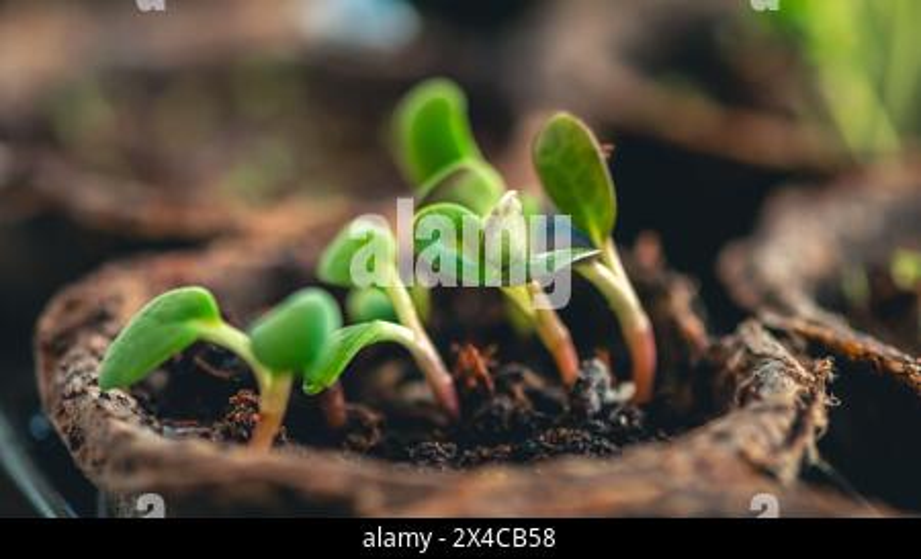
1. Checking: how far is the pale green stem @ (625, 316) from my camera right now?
19.3 centimeters.
